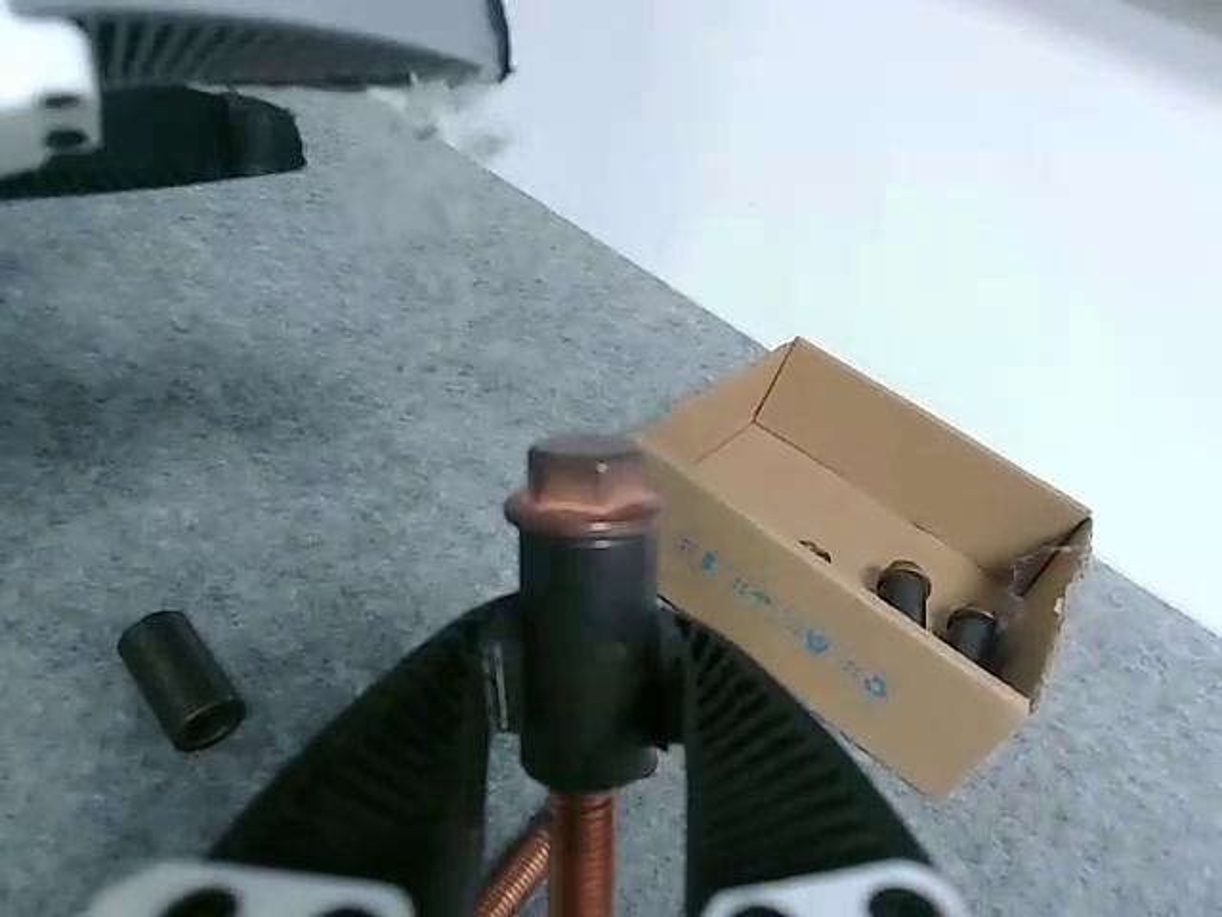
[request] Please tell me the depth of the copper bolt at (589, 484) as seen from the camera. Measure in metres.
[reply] 0.110 metres
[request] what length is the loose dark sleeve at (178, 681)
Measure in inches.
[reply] 1.5 inches
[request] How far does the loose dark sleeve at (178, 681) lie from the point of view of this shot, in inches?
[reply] 8.3 inches
